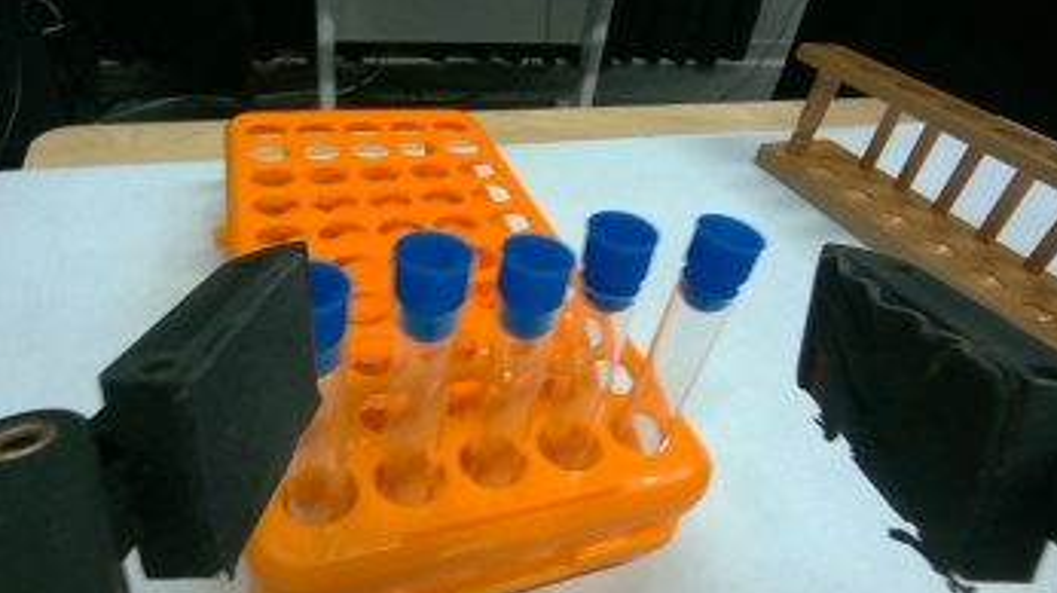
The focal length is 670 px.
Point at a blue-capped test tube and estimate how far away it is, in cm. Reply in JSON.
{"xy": [725, 249], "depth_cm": 14.9}
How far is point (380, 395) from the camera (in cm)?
19.2
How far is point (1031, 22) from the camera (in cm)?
107.6
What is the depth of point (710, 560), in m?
0.214
